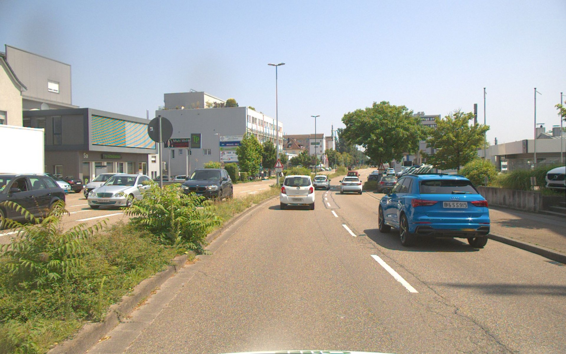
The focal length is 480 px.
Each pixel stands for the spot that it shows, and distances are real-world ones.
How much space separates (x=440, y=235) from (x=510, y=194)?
13320mm

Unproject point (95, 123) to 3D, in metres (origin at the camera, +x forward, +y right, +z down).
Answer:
(44.89, -18.16, -4.56)

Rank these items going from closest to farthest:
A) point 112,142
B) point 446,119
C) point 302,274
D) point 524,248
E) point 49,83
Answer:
point 302,274 → point 524,248 → point 446,119 → point 112,142 → point 49,83

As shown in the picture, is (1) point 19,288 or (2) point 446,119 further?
(2) point 446,119

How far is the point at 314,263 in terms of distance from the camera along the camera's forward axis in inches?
329

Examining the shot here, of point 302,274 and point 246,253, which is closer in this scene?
point 302,274

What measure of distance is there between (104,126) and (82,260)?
44.7 m

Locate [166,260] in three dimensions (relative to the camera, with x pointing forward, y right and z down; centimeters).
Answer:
(755, -191, 130)

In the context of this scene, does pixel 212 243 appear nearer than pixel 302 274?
No

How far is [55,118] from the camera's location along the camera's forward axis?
44.9m

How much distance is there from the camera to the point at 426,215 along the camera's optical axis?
31.8ft

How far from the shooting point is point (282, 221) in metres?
15.9

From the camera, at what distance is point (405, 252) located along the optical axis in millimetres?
9643

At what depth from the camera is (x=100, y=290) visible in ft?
17.6

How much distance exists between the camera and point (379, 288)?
6.53 meters

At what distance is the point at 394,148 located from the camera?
52897mm

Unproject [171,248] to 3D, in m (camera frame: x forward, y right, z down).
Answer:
(7.48, -1.83, 1.12)

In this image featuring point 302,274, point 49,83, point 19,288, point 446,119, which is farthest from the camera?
point 49,83

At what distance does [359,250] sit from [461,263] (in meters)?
2.14

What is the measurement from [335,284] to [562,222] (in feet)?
34.8

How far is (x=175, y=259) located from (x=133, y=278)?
165 centimetres

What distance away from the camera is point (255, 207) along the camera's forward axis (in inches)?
868

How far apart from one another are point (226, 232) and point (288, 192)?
28.4 feet
